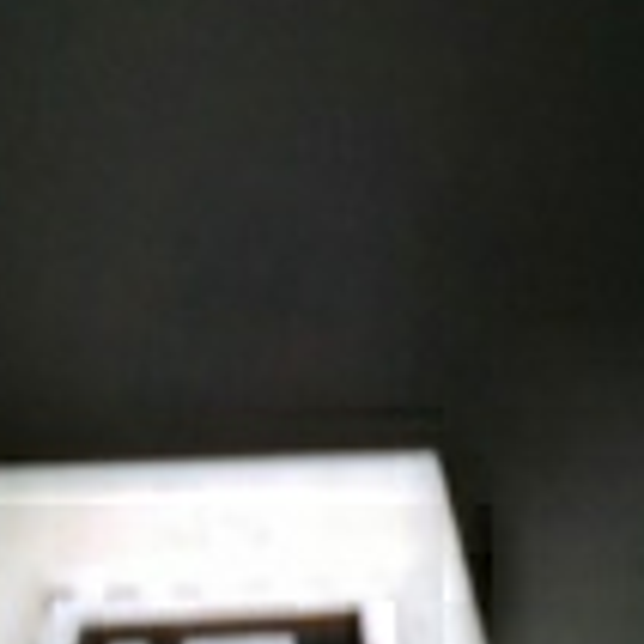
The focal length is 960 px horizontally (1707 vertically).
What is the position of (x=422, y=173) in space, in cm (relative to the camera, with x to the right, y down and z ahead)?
(0.9, -0.7, 8.5)

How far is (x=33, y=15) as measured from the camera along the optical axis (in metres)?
0.081

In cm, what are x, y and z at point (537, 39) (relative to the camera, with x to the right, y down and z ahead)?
(1.9, -1.4, 8.4)

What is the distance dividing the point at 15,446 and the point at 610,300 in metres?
0.054

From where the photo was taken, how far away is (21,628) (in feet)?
0.230

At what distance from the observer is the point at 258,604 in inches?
2.85

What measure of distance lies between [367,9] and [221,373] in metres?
0.022

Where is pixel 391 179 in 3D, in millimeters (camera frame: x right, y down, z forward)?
(6, -7, 84)

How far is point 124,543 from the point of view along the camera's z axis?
0.078 meters

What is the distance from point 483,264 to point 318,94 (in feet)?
0.056

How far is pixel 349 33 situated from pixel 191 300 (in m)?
0.019

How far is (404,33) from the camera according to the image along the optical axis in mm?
83

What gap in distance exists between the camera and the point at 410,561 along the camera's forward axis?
77 mm

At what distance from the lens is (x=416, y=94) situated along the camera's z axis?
3.29 inches

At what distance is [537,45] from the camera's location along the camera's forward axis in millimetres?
84

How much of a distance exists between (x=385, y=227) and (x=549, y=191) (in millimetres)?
15

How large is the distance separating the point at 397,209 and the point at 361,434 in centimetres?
1.2

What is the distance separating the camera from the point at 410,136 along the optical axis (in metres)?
0.084
